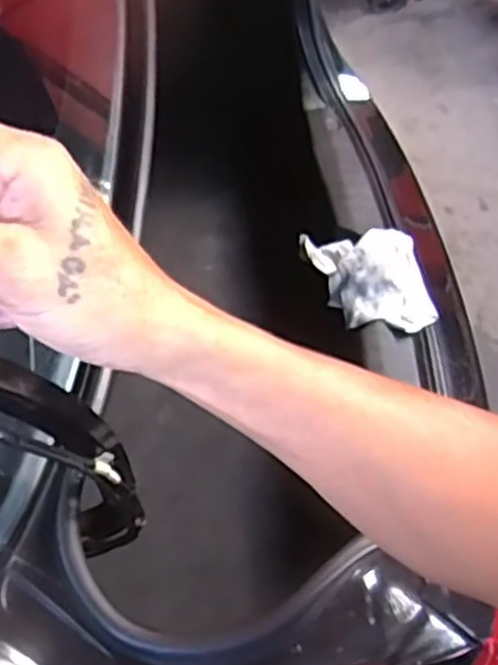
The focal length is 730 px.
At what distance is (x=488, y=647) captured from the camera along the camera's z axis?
1.587 feet

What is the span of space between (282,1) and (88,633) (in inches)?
39.95

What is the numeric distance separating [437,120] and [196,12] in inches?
46.00

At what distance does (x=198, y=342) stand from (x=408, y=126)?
213.2cm

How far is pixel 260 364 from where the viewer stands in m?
0.321

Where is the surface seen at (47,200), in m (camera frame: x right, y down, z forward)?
(-0.078, -0.050, 0.288)

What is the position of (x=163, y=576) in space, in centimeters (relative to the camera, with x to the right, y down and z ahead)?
(-13.6, 38.7, 113.8)

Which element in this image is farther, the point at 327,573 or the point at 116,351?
the point at 327,573

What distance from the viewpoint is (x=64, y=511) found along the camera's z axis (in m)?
0.485

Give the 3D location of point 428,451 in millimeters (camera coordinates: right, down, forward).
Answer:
(83, 56, 337)

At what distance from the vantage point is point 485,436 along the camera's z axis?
0.343 metres

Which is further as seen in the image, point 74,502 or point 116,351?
point 74,502

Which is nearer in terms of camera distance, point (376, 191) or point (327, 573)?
point (327, 573)

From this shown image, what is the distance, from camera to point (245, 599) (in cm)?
111.0

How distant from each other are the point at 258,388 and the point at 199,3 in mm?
1063

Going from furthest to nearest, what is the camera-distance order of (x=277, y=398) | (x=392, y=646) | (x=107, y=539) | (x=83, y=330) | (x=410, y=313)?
(x=410, y=313) > (x=107, y=539) > (x=392, y=646) > (x=277, y=398) > (x=83, y=330)

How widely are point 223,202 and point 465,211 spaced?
937 millimetres

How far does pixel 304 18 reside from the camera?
1.279 m

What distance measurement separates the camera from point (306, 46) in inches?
51.17

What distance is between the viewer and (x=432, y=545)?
1.146ft

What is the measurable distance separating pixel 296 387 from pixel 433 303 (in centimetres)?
74.0

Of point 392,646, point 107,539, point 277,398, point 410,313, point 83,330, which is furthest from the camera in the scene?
point 410,313

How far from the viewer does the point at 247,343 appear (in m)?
0.320
